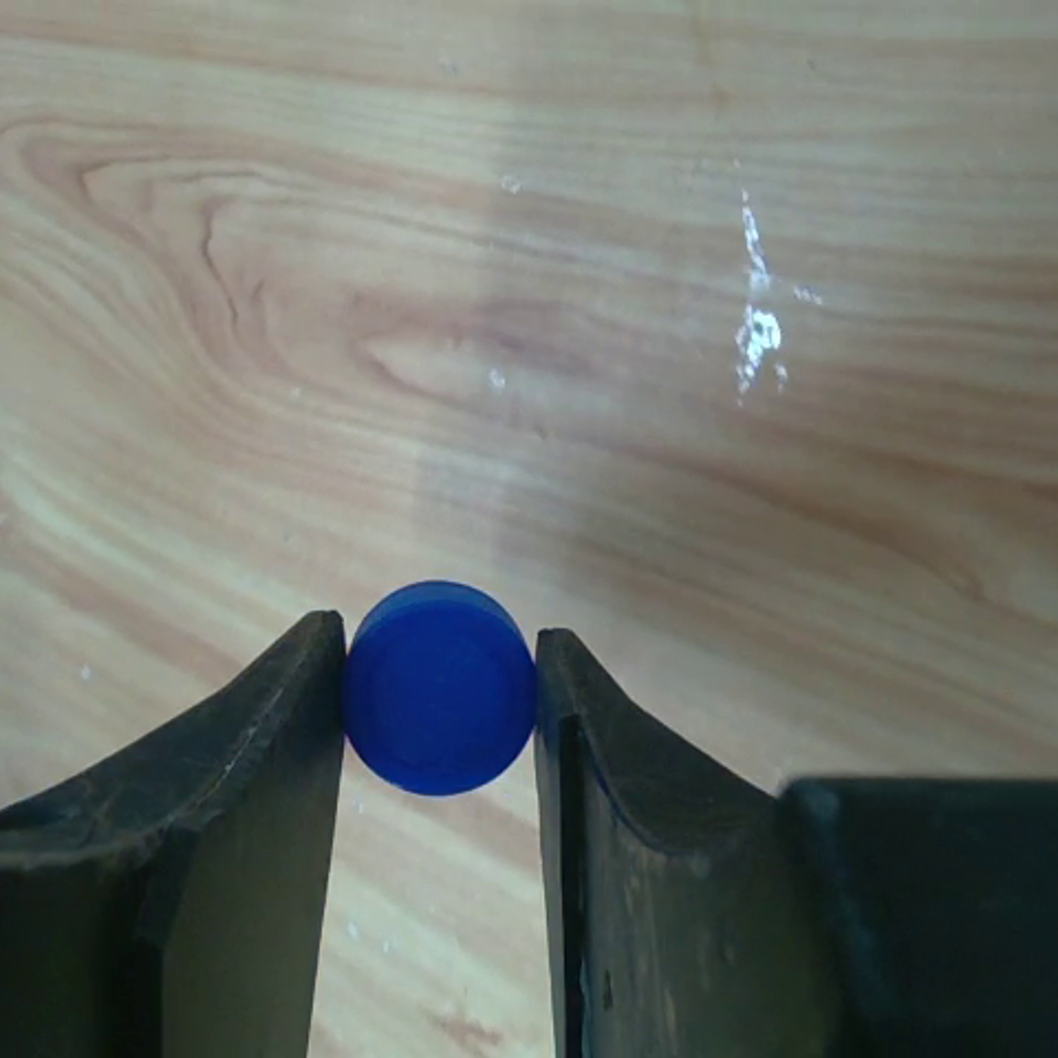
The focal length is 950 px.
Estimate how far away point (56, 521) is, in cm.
25.4
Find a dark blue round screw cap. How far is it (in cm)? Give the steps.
Position in the image: (437, 666)
Edge pixels: (438, 583), (438, 794)
Size in the image = 794 - 583 = 211 px
Actual size ≈ 3.0 cm
Depth = focal length * actual size / size in the image = 950 * 3.0 / 211 = 13.5 cm
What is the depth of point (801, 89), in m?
0.117
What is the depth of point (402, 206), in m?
0.158
